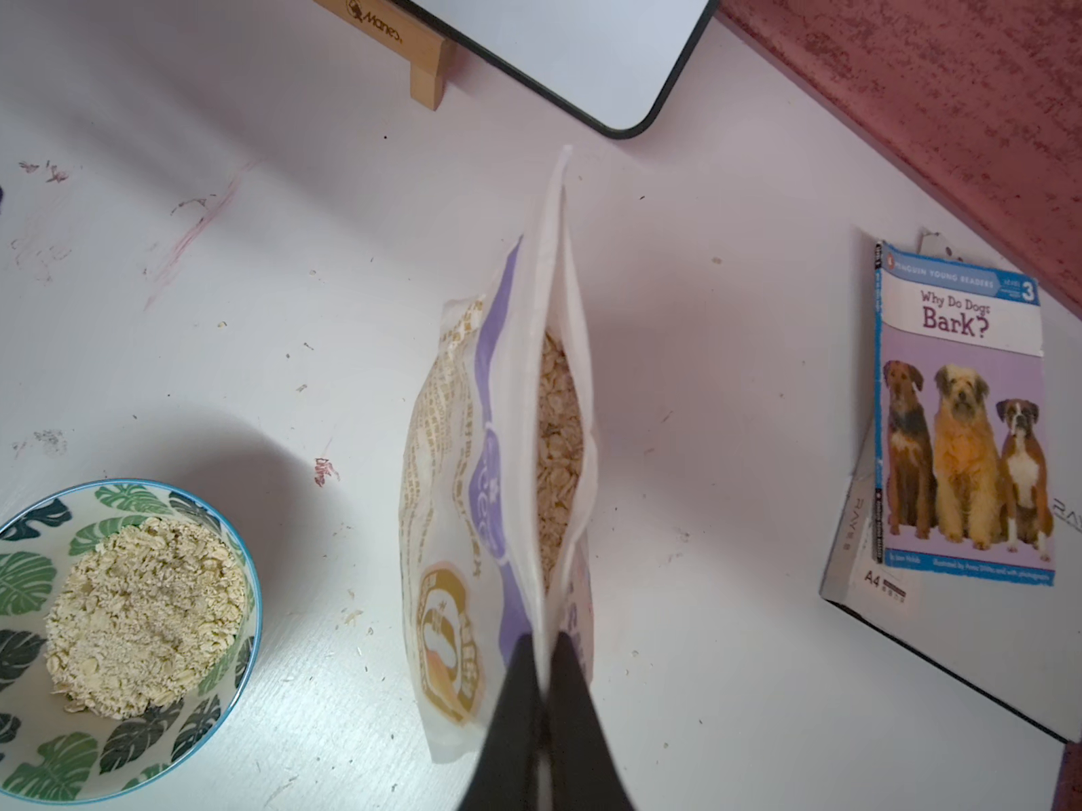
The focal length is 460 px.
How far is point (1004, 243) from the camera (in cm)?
44.8
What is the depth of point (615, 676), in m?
0.291
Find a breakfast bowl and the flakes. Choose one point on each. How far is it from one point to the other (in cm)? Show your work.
Breakfast bowl: at (1, 585), depth ≈ 20.1 cm
Flakes: at (145, 614), depth ≈ 21.3 cm
Gap in the image plane ≈ 5.7 cm
Depth gap = 21.3 - 20.1 = 1.2 cm
Straight-line distance = √(gap in the image plane² + depth gap²) = √(5.7² + 1.2²) = 5.8 cm
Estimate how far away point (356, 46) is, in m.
0.325
